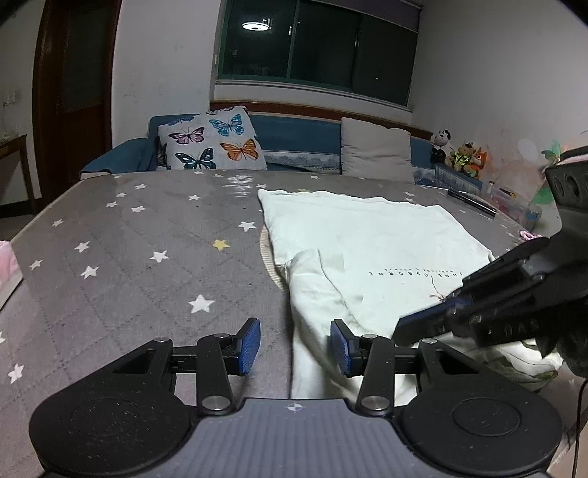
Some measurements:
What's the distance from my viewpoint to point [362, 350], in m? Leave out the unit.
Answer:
0.108
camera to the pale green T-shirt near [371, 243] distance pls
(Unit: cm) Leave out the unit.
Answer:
37.9
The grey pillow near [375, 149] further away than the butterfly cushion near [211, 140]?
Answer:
yes
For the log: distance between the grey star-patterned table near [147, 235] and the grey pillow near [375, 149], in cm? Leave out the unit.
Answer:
185.8
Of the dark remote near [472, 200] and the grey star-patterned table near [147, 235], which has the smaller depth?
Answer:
grey star-patterned table
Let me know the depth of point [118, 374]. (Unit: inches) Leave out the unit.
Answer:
2.5
